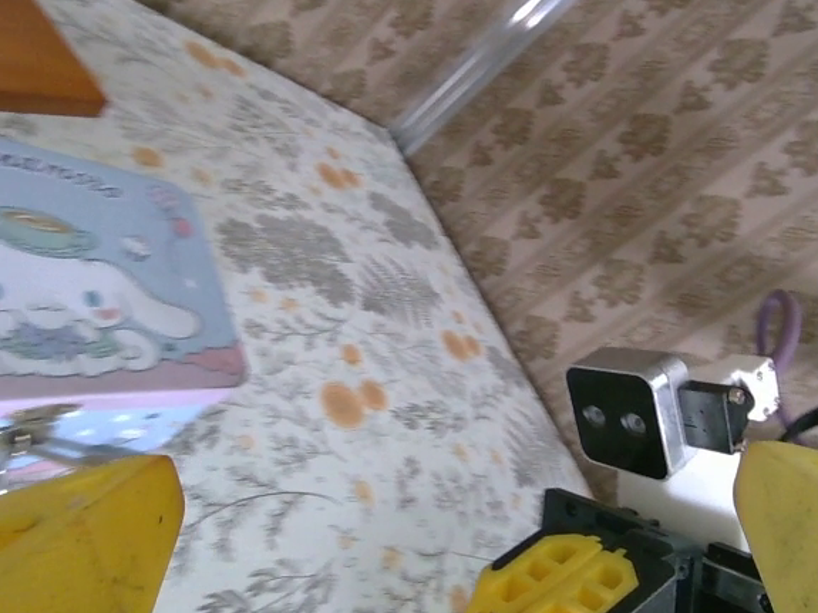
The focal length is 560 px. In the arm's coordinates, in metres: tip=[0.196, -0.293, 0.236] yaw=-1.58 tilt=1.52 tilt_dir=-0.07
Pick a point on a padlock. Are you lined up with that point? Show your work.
Padlock: pixel (17, 441)
Where the gripper would land if it went straight down: below the image
Gap right in the image: about -0.054 m
Gap up in the image: about 0.082 m
Image right, in the arm's axes = (cos(yaw), sin(yaw)) = (cos(-1.58), sin(-1.58)) = (-0.009, -1.000)
Image up, in the arm's axes = (-sin(yaw), cos(yaw)) = (1.000, -0.009)
Move = gap right * image right + gap up * image up = -0.054 * (-0.009, -1.000) + 0.082 * (1.000, -0.009) = (0.082, 0.053) m
New position = tip + move = (0.196, -0.293) + (0.082, 0.053) = (0.278, -0.240) m
Length of the move = sqrt(0.082^2 + 0.053^2) = 0.098 m
Lined up (within 0.02 m)? 0.098 >= 0.02, so no
